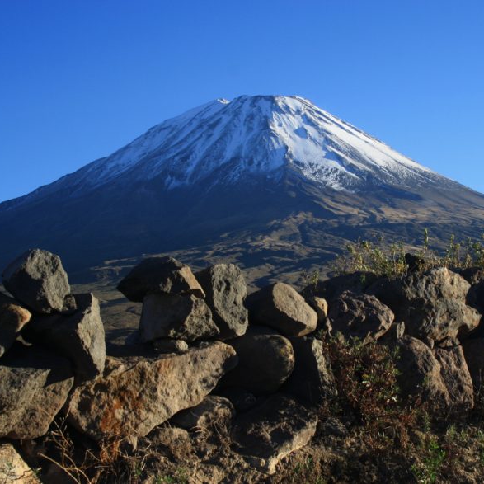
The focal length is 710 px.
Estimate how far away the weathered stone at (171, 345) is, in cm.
485.2
